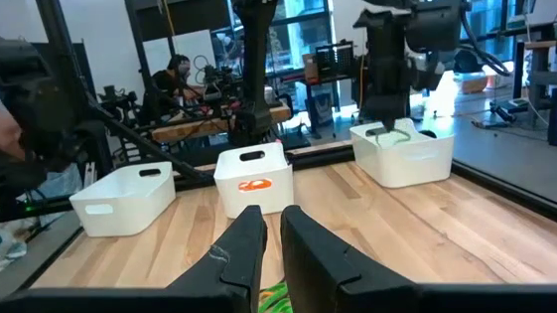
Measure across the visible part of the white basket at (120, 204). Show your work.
True size ≈ 19.7 cm
Edge pixels: (82, 223), (173, 178)
Size in pixels = √((173 - 82)² + (223 - 178)²) = 102 px
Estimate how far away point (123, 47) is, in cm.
320.7
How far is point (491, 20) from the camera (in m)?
3.64
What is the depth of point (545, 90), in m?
2.73
